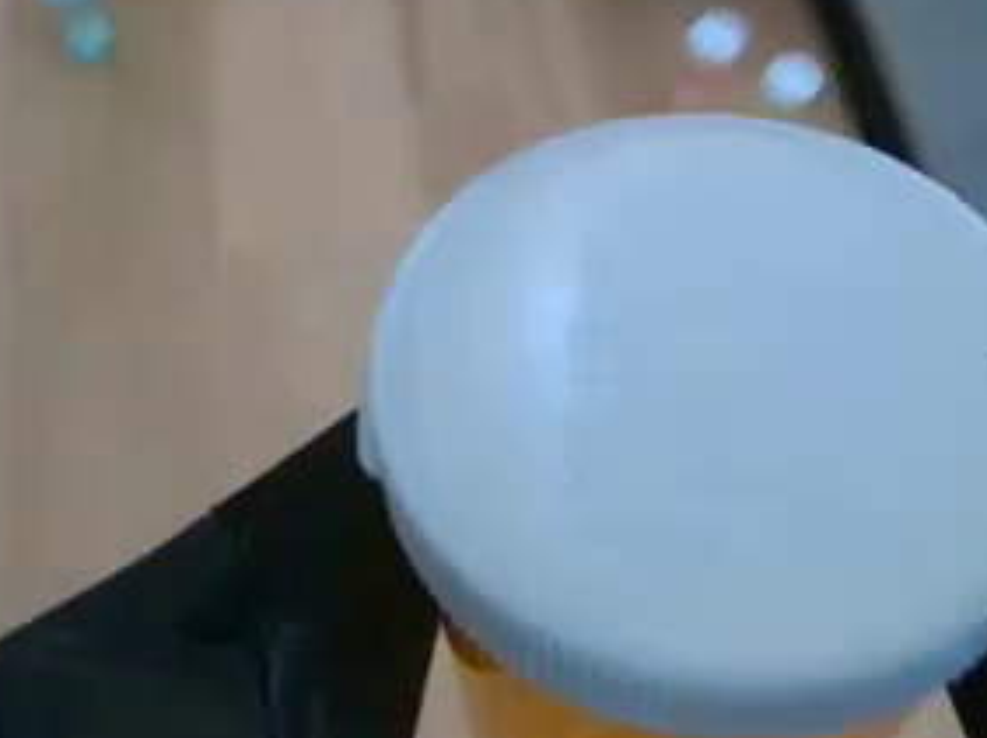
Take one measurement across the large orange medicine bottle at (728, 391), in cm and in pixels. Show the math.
Physical size: about 4.5 cm
Endpoints: (670, 731), (776, 121)
Size in pixels = sqrt((776 - 670)^2 + (731 - 121)^2) = 619 px
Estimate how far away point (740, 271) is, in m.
0.082
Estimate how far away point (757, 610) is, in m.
0.070
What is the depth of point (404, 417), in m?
0.077
